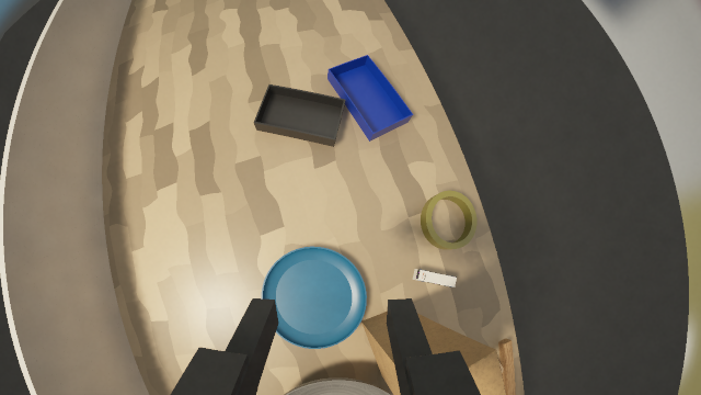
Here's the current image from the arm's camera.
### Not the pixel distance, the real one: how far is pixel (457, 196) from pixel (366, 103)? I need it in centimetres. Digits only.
22.7

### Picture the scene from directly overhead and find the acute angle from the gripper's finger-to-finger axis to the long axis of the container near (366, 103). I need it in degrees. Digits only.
60

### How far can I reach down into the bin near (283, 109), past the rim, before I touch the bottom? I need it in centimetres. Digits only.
2.5

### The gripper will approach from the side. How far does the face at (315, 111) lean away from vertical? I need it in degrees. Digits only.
90

